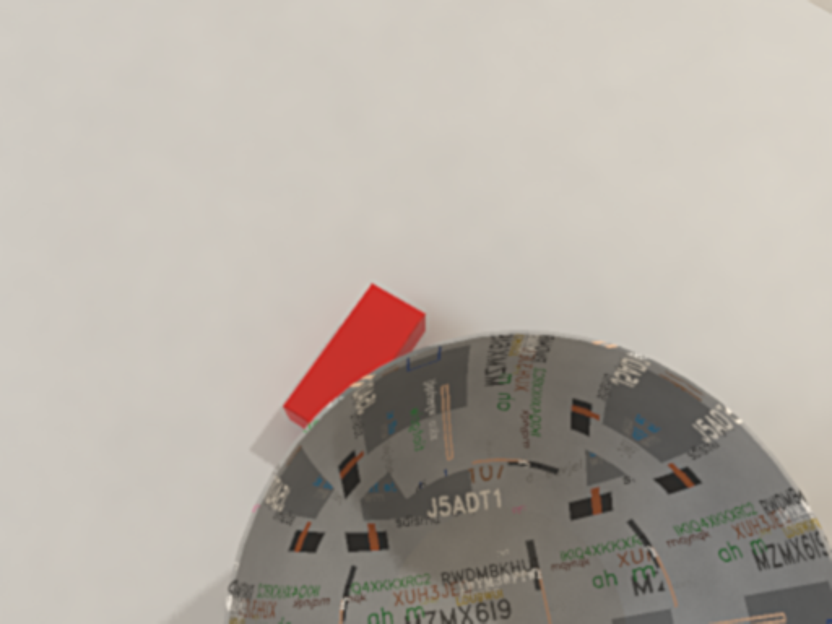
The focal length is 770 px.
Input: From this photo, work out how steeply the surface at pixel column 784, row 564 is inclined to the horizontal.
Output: 81 deg
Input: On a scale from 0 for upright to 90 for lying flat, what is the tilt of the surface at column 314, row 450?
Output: 5 deg
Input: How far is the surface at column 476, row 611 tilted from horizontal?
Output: 0 deg
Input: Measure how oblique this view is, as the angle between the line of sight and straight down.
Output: 24 deg
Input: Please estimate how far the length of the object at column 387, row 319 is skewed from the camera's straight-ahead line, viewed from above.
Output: 33 deg
